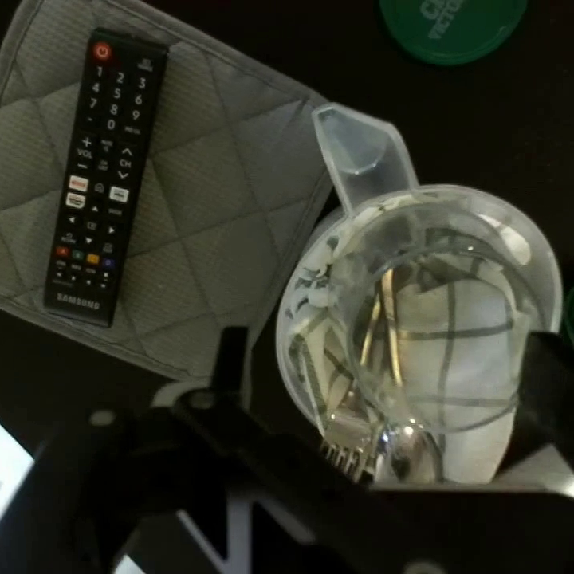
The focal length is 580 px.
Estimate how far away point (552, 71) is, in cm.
35.4
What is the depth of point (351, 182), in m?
0.265
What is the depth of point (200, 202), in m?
0.364
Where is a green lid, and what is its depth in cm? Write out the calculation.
Location: (448, 30)
Endpoints: (390, 32), (511, 32)
Size in pixels = 511 − 390 = 121 px
Actual size ≈ 7.2 cm
Depth = focal length × actual size ÷ size in pixels = 580 × 7.2 ÷ 121 = 34.5 cm
